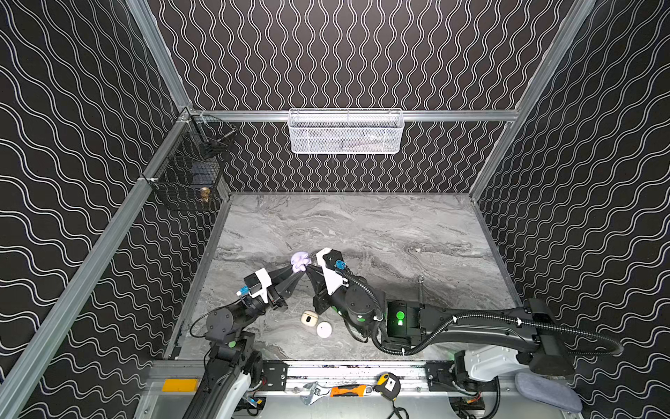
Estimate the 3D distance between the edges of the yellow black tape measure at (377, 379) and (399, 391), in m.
0.067
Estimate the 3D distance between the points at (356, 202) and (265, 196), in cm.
42.6
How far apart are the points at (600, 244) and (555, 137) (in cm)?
34.7
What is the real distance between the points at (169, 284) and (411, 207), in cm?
98.3
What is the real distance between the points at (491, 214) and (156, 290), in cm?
129.6
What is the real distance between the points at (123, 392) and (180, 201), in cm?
56.1
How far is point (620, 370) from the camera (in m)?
0.600
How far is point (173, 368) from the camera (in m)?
0.792
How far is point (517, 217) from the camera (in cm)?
96.4
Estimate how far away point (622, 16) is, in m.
0.611
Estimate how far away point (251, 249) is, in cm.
104.1
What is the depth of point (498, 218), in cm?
108.5
